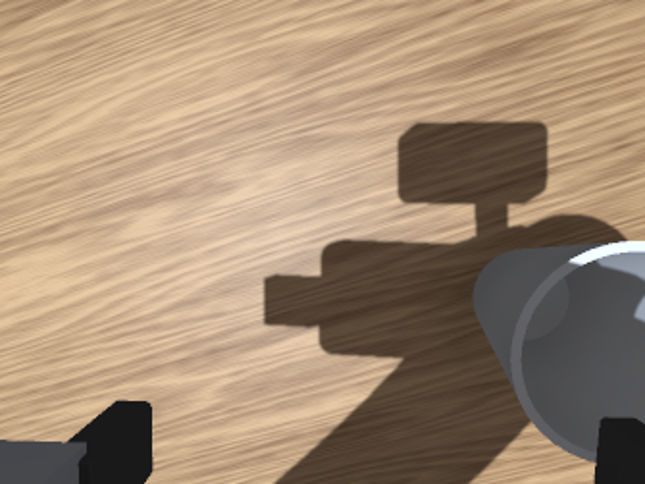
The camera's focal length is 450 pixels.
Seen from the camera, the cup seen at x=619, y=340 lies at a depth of 17.1 cm.
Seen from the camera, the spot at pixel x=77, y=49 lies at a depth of 22.9 cm.
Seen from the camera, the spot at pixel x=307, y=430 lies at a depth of 23.0 cm.
